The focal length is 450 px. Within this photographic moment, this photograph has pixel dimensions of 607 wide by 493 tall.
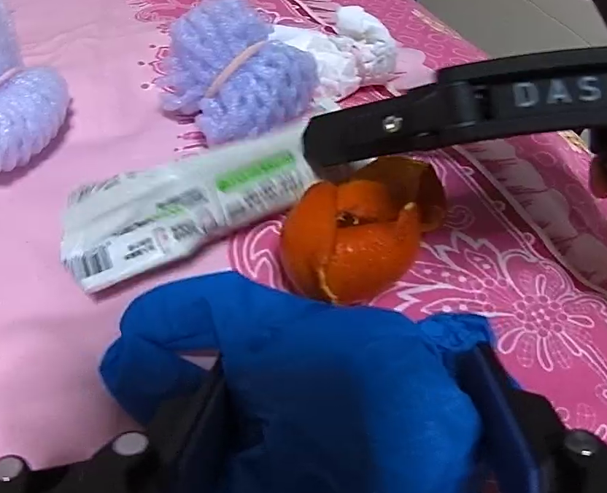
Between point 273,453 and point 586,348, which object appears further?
point 586,348

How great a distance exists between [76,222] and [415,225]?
109 millimetres

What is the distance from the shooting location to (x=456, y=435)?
0.271ft

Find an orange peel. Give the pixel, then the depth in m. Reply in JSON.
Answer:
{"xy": [355, 235], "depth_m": 0.126}

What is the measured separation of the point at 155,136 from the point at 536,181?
0.195m

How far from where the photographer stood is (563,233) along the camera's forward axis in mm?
192

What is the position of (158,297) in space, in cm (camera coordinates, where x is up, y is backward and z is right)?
(-1.4, -11.9, -4.0)

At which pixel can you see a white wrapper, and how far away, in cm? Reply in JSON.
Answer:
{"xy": [180, 214], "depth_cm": 13.7}

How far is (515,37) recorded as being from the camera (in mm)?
1003

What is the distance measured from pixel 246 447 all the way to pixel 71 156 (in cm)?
14.2

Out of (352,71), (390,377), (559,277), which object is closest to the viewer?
(390,377)

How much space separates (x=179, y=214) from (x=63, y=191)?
0.064m

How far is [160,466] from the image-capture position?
0.073 meters

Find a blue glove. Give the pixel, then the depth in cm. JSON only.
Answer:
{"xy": [326, 404], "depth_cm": 9.2}

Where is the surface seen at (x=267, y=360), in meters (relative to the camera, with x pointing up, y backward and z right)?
(-0.027, -0.104, -0.009)

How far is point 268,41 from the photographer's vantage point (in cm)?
17.9

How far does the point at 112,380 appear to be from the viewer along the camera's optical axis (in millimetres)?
111

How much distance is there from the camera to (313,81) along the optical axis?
0.190 m

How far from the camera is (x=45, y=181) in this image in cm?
16.2

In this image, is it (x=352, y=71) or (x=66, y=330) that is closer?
(x=66, y=330)
